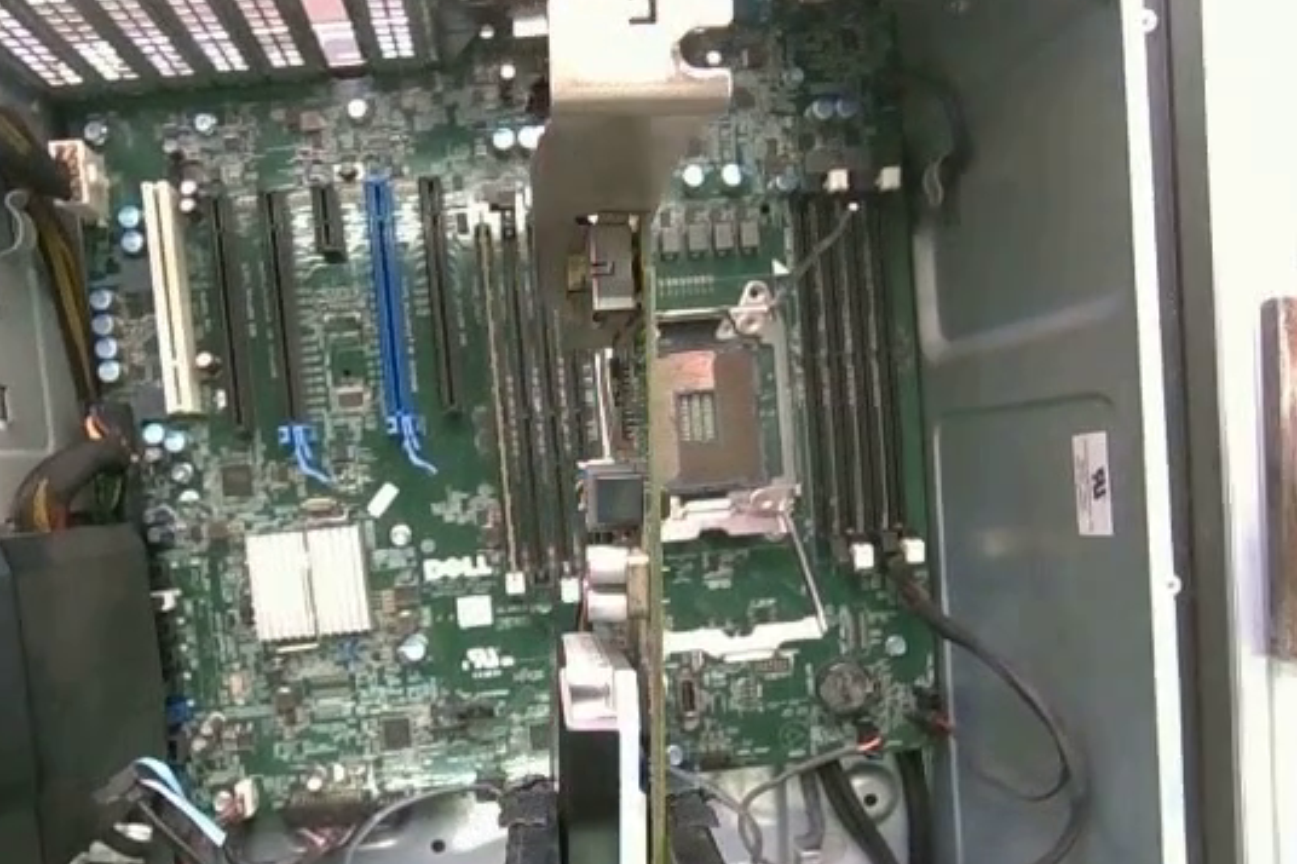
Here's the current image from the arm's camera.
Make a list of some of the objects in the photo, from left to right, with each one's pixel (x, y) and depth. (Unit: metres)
black cable: [59, 477], 0.303 m
black cable: [114, 838], 0.317 m
silver heatsink: [303, 584], 0.367 m
black cable: [816, 826], 0.405 m
black cable: [937, 175], 0.351 m

